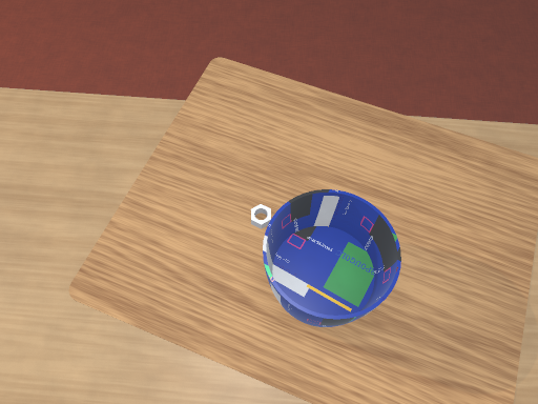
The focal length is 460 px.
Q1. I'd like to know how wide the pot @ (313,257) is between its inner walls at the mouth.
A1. about 14.0 cm

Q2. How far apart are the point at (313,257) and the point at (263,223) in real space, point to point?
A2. about 7.6 cm

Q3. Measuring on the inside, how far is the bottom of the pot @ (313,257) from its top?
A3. about 7.3 cm

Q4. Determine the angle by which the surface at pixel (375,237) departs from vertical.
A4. about 7 degrees

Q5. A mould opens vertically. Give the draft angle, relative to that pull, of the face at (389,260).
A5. about 5 degrees

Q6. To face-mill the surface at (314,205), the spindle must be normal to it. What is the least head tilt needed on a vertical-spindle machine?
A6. about 84 degrees

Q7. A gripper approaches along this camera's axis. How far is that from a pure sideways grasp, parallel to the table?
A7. about 62 degrees

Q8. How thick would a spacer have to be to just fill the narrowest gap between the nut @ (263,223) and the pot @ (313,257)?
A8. about 2.6 cm

